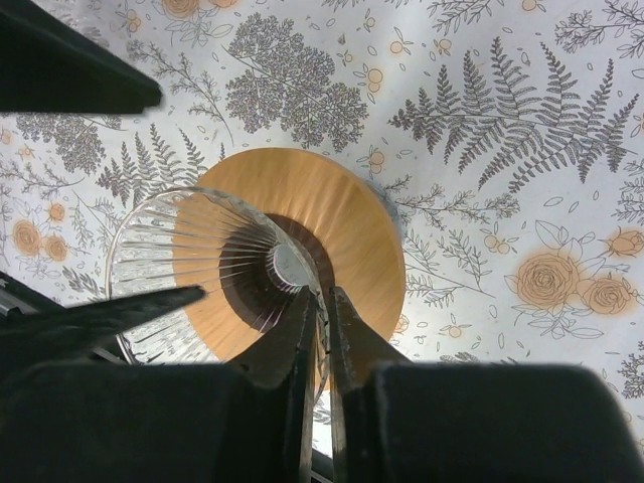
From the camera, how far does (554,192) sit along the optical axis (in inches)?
10.79

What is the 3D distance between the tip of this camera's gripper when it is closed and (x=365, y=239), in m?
0.036

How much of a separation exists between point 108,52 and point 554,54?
0.882 ft

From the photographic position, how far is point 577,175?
0.268 meters

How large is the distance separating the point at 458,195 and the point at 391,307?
151 mm

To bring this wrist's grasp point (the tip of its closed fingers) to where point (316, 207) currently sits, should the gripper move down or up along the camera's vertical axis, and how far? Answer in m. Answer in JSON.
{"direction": "up", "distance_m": 0.036}

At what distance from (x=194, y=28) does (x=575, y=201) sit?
1.061 feet

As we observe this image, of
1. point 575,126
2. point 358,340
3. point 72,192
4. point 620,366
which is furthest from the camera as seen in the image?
point 72,192

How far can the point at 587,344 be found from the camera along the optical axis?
0.288 metres

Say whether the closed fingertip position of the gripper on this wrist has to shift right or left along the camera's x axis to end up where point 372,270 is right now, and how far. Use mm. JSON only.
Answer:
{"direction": "right", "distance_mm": 22}

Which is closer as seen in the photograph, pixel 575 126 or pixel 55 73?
pixel 55 73

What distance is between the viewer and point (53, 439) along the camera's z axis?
30mm

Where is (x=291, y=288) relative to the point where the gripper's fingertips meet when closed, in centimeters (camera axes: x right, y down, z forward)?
(-1.6, 0.3, 5.8)

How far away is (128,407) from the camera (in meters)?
0.031

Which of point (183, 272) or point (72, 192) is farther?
point (72, 192)

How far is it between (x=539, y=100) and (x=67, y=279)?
0.468 m

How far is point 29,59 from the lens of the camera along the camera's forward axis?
0.101 m

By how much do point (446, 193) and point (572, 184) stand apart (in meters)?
0.084

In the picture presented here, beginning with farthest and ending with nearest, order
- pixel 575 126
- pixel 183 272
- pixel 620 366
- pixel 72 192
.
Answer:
1. pixel 72 192
2. pixel 620 366
3. pixel 575 126
4. pixel 183 272

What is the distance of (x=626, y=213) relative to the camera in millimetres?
265

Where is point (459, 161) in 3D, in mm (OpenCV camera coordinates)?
(98, -62, 288)

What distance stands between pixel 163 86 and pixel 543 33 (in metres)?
0.298

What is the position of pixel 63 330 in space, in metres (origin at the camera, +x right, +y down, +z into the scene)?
(-0.054, 0.017, 0.080)

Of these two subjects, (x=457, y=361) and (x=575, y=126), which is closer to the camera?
(x=575, y=126)

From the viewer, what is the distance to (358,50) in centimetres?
29.2

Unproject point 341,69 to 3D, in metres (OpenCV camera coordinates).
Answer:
(0.012, -0.133, 0.298)

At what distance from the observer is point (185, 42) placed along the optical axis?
1.076 feet
